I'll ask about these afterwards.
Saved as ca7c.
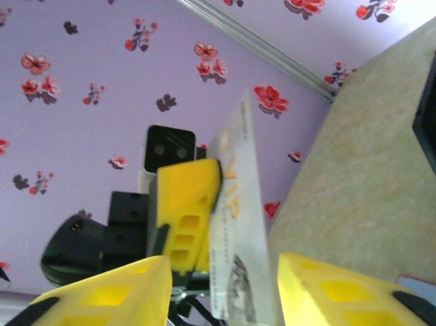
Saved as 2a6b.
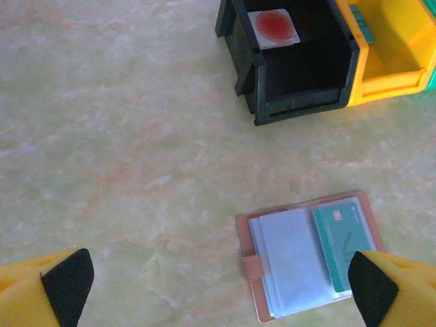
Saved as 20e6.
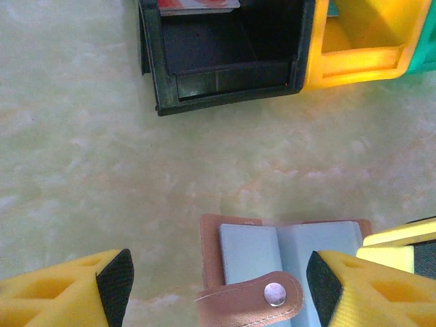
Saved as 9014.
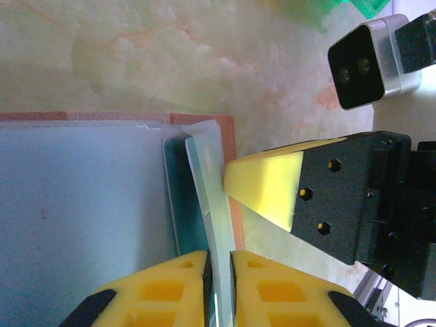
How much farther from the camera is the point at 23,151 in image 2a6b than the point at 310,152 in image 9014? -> 159 mm
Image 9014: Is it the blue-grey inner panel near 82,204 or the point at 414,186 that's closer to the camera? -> the blue-grey inner panel near 82,204
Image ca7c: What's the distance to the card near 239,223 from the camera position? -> 103 mm
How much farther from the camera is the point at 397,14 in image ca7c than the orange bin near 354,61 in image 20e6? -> 300 mm
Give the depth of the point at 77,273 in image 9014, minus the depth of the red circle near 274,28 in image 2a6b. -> -268 mm
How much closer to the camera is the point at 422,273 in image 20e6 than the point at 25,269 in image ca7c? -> 505 mm
